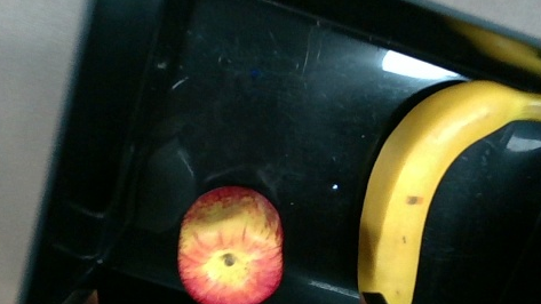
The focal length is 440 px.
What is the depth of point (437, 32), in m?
0.241
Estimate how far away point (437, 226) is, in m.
0.322
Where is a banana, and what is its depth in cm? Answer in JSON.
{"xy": [464, 112], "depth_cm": 26.8}
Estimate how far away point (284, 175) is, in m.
0.316
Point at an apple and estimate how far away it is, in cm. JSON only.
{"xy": [231, 236], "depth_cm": 25.9}
